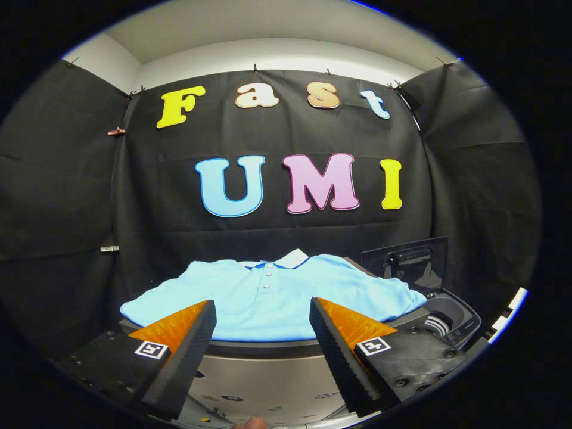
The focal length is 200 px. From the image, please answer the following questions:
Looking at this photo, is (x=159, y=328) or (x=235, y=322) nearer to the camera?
(x=159, y=328)

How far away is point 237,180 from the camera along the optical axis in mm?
854

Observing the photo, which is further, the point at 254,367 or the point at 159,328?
the point at 254,367

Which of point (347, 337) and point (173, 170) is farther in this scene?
point (173, 170)

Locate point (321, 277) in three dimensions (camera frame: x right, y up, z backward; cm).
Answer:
(6.3, -12.2, -31.4)

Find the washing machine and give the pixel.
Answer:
(451, 319)

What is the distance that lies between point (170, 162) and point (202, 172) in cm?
18.2

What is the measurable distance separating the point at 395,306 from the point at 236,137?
3.070 ft

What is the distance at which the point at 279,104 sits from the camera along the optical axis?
0.87 metres

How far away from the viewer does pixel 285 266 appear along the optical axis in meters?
0.38

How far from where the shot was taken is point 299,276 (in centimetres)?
32.9

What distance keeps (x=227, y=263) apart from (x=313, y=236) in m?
0.57

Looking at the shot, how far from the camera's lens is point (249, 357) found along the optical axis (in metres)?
0.16

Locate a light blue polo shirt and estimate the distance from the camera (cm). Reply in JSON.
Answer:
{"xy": [269, 298], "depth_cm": 26.2}

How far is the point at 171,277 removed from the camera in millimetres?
814

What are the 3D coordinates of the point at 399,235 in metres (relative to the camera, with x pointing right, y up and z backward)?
(0.638, -0.121, -0.955)

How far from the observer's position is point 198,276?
0.33m

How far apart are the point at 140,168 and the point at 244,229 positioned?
0.64 meters

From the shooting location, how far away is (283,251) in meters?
0.90
